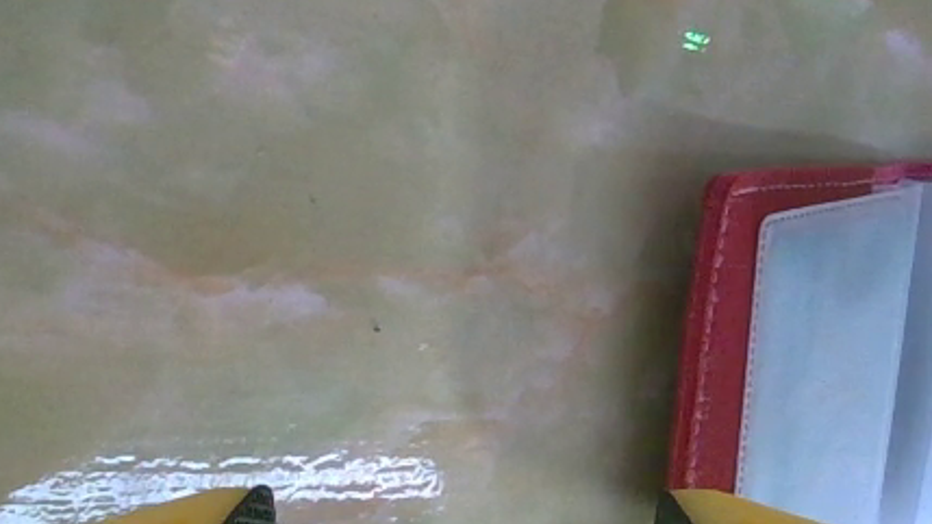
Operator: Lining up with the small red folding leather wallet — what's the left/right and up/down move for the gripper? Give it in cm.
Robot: right by 4.6 / up by 0.4
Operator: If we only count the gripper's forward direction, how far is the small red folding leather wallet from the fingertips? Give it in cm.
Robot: 5.8
